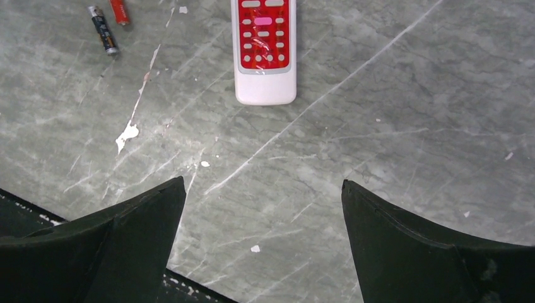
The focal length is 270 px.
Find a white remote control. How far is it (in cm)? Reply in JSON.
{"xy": [264, 33], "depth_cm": 22.5}
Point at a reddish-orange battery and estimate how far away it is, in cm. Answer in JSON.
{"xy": [121, 21], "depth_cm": 23.9}
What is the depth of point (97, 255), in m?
0.076
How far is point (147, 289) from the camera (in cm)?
10.7
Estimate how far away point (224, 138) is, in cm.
26.7
